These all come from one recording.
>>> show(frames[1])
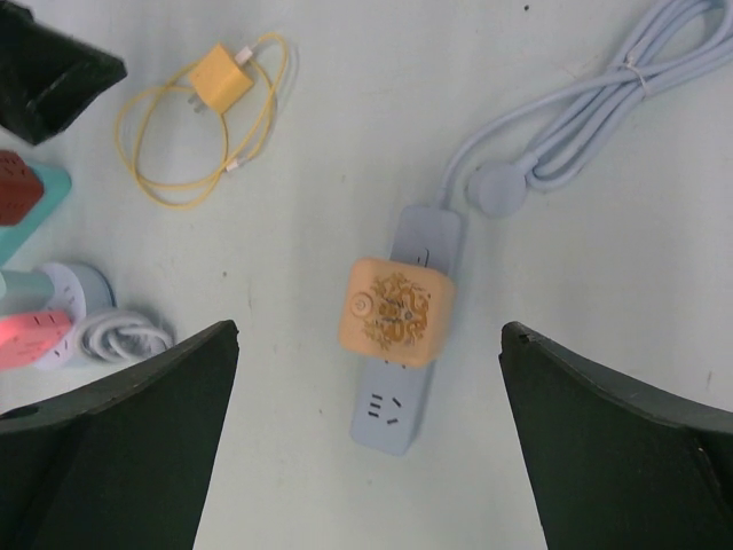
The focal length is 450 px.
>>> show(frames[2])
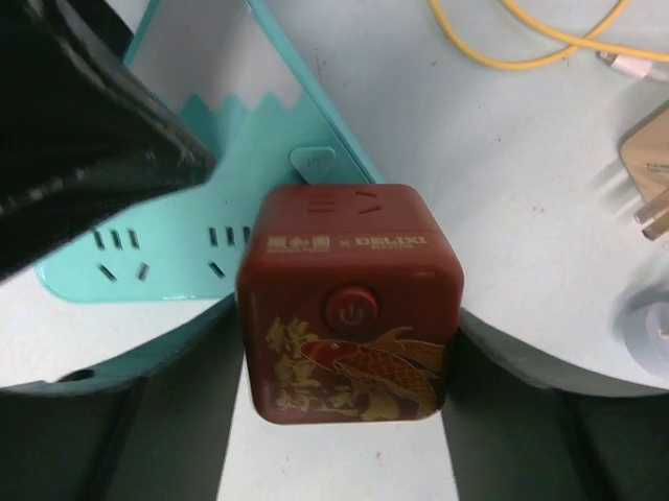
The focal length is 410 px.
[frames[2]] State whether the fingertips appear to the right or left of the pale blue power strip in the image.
right
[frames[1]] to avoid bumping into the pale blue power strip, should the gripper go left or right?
right
